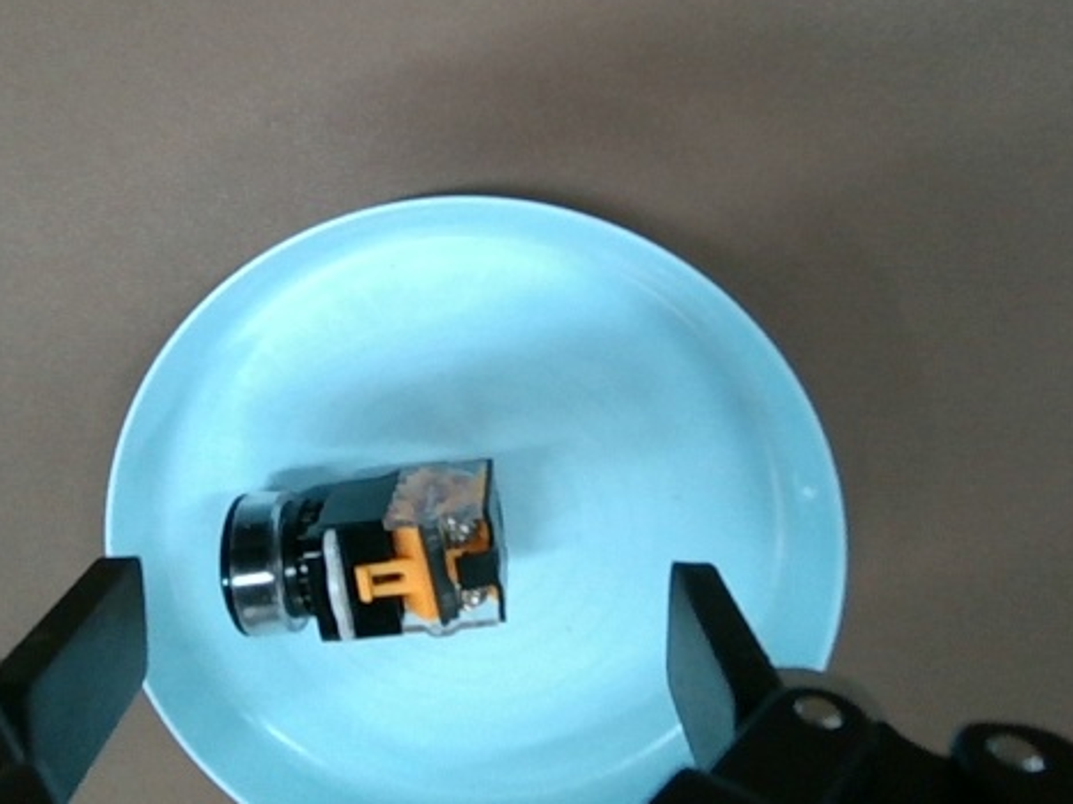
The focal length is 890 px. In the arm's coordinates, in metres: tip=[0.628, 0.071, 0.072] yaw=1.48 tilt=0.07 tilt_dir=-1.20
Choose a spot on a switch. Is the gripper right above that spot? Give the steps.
Switch: at (368, 557)
Where the gripper would land: (429, 522)
Offset right in the picture ≈ -0.014 m
Offset up in the picture ≈ -0.008 m
Picture right, in the arm's axes = (cos(yaw), sin(yaw)) = (cos(1.48), sin(1.48)) = (0.091, 0.996)
Picture up, in the arm's axes = (-sin(yaw), cos(yaw)) = (-0.996, 0.091)
Move = offset right · picture right + offset up · picture up = -0.014 · (0.091, 0.996) + (-0.008) · (-0.996, 0.091) = (0.007, -0.015) m
Goal = tip + move = (0.628, 0.071) + (0.007, -0.015) = (0.635, 0.056) m
Length of the move = √(0.007² + (-0.015)²) = 0.017 m
Lined up (within 0.02 m)? 0.017 < 0.02, so yes
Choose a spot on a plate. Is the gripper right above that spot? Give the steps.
Plate: at (639, 359)
Where the gripper would land: (429, 522)
Offset right in the picture ≈ 0.051 m
Offset up in the picture ≈ 0.032 m
Picture right, in the arm's axes = (cos(yaw), sin(yaw)) = (cos(1.48), sin(1.48)) = (0.091, 0.996)
Picture up, in the arm's axes = (-sin(yaw), cos(yaw)) = (-0.996, 0.091)
Move = offset right · picture right + offset up · picture up = 0.051 · (0.091, 0.996) + 0.032 · (-0.996, 0.091) = (-0.027, 0.054) m
Goal = tip + move = (0.628, 0.071) + (-0.027, 0.054) = (0.601, 0.125) m
Length of the move = √((-0.027)² + 0.054²) = 0.060 m
Lined up (within 0.02 m)? 0.060 ≥ 0.02, so no
